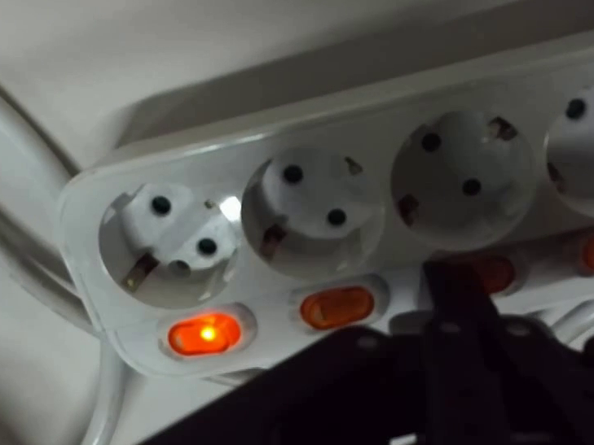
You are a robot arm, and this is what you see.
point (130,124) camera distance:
20.1 centimeters
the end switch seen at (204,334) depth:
18.3 centimeters
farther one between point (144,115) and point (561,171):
Point (144,115)
